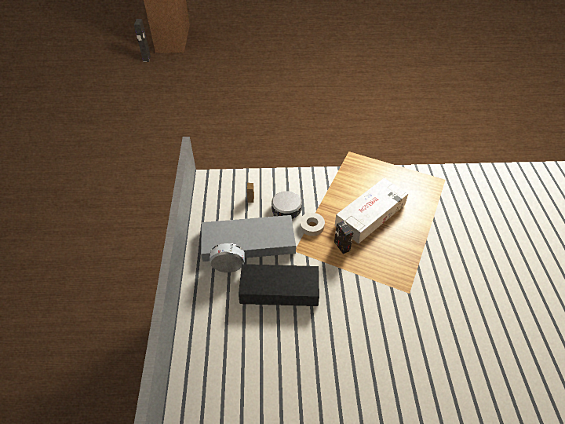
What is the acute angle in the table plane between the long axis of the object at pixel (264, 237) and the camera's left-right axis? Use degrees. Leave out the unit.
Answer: 6
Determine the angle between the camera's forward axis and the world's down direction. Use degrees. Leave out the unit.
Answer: 41
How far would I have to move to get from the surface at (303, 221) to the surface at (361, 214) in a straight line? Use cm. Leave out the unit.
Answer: 15.7
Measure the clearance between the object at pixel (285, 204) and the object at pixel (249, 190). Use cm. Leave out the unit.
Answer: 5.5
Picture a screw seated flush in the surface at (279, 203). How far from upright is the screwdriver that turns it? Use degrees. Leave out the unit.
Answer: 1
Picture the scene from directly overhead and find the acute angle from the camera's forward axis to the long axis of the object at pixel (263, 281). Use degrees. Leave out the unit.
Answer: 88
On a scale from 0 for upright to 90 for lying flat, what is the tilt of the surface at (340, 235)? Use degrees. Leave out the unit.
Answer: 1
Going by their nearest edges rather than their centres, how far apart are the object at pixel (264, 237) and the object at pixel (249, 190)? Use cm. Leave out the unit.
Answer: 8.7
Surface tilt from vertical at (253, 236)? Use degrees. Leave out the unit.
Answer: 90
